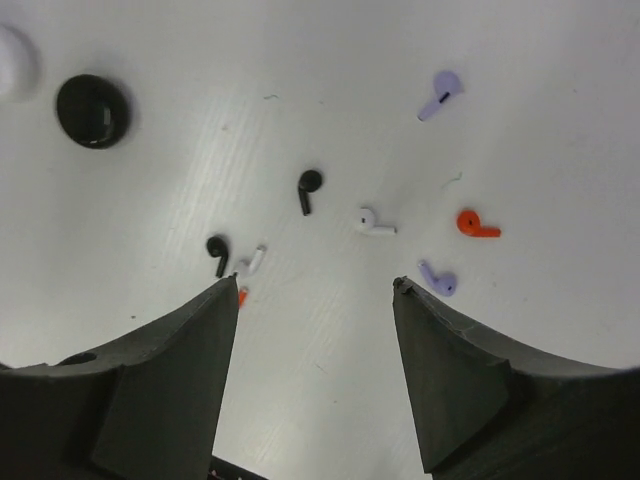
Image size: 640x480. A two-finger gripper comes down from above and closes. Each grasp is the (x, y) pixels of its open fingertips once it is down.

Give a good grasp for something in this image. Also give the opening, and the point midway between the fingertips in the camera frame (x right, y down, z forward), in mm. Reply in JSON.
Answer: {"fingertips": [[96, 59], [104, 163]], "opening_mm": 69, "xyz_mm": [-154, -90, 271]}

